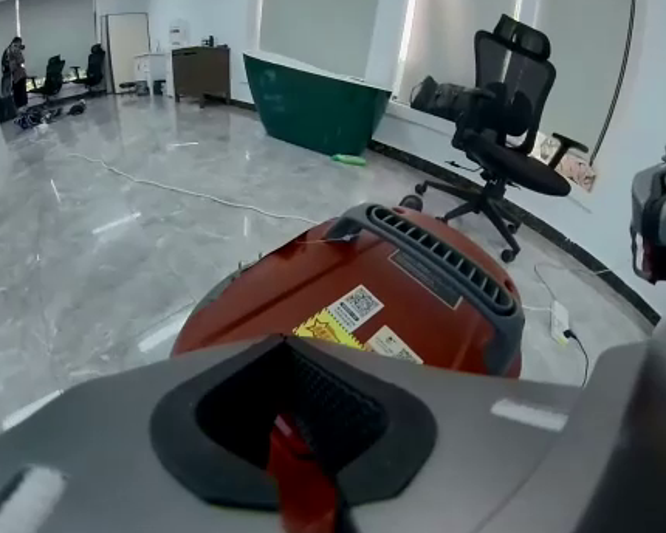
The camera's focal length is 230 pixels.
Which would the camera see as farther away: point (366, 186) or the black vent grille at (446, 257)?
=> point (366, 186)
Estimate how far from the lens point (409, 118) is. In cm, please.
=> 157.9 cm
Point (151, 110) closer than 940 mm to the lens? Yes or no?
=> no
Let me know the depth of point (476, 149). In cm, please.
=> 87.6 cm
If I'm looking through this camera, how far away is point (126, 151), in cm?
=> 104.0 cm
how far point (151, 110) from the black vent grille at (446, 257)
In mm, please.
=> 3359 mm
